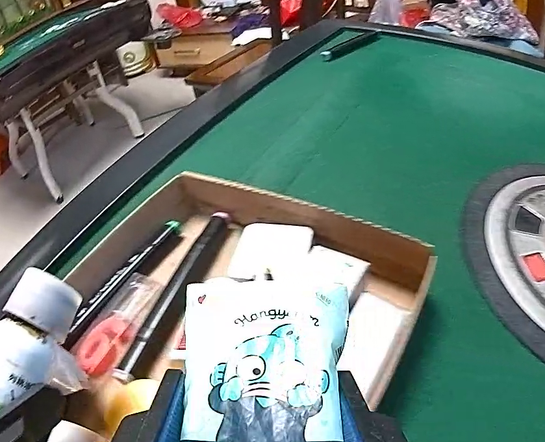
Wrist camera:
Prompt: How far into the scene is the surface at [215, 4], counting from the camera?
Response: The surface at [215, 4] sits about 248.5 centimeters away.

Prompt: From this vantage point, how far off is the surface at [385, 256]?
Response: 23.6 centimeters.

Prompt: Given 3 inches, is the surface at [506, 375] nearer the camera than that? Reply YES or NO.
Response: NO.

